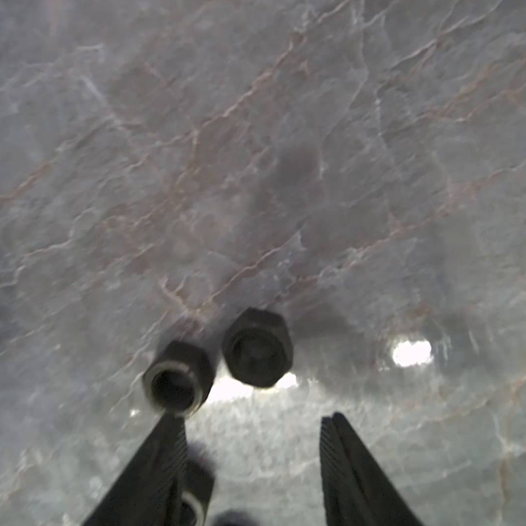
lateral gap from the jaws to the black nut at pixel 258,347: Right by 0.3 cm.
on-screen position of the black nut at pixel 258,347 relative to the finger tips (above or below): Above.
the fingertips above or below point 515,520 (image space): Above.
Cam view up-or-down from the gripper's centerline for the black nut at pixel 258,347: Up.
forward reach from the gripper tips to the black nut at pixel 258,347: 1.9 cm.
